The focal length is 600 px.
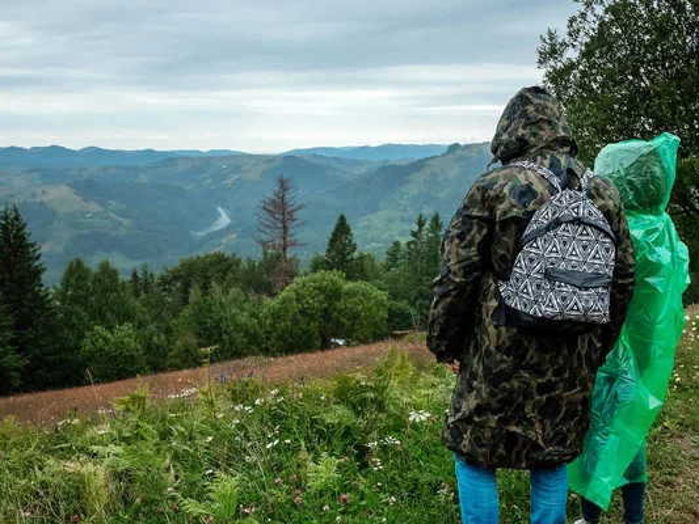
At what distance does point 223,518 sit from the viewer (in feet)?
12.2

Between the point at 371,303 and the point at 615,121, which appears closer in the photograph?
the point at 615,121

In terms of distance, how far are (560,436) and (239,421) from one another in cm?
274

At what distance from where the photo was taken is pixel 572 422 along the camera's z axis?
9.39ft

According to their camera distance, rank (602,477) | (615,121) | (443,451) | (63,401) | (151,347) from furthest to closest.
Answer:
(151,347), (63,401), (615,121), (443,451), (602,477)

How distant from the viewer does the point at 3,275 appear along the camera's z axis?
145 ft

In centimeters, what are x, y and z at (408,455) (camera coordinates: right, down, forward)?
(44, 144, 448)

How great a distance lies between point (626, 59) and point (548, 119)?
715 centimetres

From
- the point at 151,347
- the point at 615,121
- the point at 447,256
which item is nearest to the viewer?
the point at 447,256

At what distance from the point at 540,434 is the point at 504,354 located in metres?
0.44

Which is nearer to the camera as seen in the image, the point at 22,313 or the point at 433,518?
the point at 433,518

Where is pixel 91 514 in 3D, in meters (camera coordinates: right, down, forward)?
(-1.68, 1.64, 3.96)

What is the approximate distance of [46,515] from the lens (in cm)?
392

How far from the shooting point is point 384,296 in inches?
1973

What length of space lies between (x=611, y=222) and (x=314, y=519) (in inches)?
96.1

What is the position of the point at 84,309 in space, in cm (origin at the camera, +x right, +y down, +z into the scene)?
(-2388, 432, 5495)

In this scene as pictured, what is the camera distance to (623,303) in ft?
9.71

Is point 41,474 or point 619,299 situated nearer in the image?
point 619,299

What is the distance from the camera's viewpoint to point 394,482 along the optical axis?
13.8 feet

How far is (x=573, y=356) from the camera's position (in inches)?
108

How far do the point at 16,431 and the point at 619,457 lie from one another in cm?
472

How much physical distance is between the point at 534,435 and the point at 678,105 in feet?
23.0

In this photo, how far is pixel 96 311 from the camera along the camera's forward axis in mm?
55208
